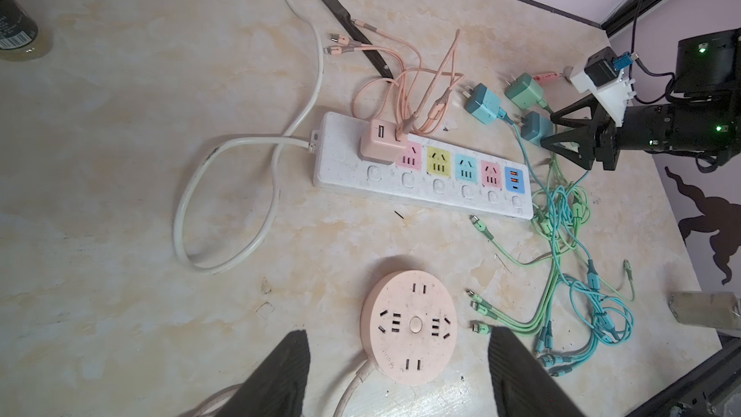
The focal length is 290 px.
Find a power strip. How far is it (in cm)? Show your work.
Pixel: (448, 176)
Opposite edges: (415, 203), (431, 138)
Size in the image = sqrt((431 - 415)^2 + (203 - 138)^2) = 67 px
True size: about 8.2 cm
Depth = focal length * true size / size in the image = 290 * 8.2 / 67 = 35.5 cm
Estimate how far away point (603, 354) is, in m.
0.432
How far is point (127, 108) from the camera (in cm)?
26.3
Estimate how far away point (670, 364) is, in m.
0.488
